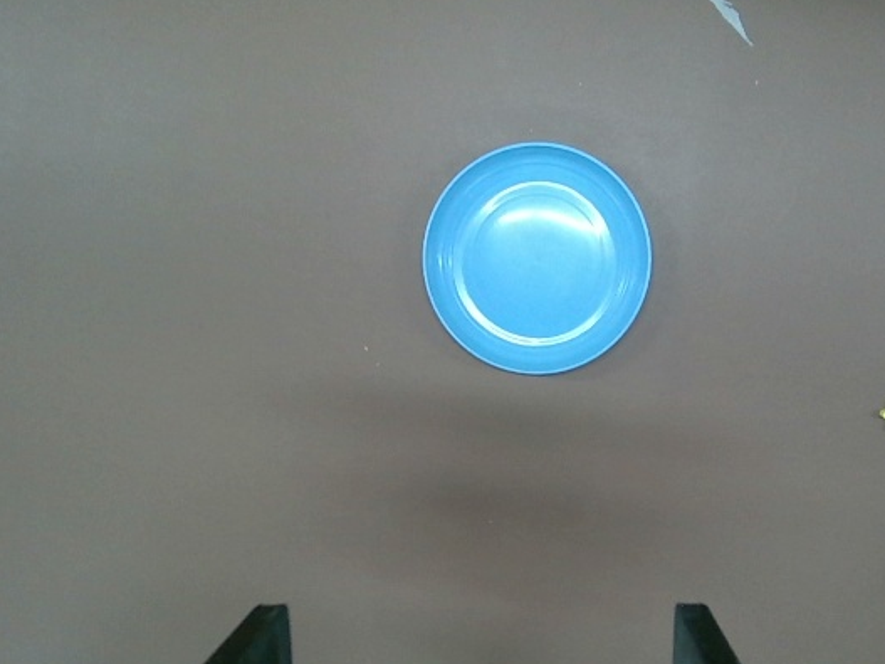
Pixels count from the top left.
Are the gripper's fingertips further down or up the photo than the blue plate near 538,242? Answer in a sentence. The gripper's fingertips are further down in the photo.
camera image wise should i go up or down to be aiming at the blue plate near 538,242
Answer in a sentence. From the wrist cam's viewpoint, getting the tool on the blue plate near 538,242 means going up.
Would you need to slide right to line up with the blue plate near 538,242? yes
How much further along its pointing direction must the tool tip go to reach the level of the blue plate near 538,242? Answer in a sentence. The remaining forward travel before the fingers are even with the blue plate near 538,242 is 42.1 centimetres.
